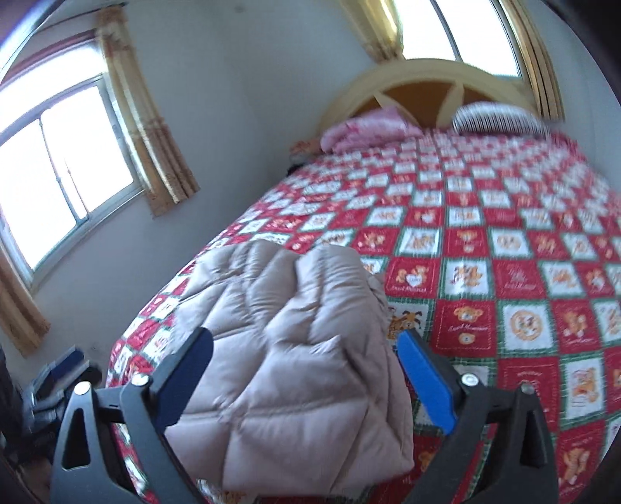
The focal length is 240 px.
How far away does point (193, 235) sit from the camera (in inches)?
52.83

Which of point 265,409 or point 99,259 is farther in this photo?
point 99,259

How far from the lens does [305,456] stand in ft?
0.357

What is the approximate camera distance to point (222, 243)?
643mm

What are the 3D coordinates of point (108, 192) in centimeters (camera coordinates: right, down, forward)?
(-105.3, -38.9, 91.8)

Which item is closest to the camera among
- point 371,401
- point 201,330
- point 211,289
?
point 201,330

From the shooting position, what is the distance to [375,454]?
0.104 metres

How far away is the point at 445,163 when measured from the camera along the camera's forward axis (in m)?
0.595

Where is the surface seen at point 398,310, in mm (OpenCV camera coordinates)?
(117, 58, 276)

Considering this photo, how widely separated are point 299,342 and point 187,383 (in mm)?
93

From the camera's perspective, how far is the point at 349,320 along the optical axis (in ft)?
0.542

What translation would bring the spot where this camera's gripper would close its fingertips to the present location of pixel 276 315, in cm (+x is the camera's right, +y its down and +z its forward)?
(-2.3, 0.5, 6.2)

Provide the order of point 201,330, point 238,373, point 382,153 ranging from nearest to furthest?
1. point 201,330
2. point 238,373
3. point 382,153

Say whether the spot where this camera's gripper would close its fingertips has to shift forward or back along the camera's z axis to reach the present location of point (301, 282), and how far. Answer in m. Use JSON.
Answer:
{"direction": "forward", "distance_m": 0.085}

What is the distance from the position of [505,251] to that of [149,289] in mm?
1470

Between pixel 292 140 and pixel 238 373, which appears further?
pixel 292 140

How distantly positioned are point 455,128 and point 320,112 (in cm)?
92.9

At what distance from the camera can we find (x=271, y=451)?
0.114 meters

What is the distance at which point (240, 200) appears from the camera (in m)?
1.588

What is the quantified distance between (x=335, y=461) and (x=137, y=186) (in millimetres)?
1440

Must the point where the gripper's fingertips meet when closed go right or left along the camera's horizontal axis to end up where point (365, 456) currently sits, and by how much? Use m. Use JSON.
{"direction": "right", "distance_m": 0.036}

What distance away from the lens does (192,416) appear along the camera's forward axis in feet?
0.459

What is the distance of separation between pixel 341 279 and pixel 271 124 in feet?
5.977

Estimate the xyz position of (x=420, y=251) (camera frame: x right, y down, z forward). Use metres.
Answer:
(0.183, -0.020, 0.342)

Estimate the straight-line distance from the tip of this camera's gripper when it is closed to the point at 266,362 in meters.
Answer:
0.051

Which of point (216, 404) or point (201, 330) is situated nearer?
point (201, 330)

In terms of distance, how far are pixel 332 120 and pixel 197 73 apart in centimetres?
102.8
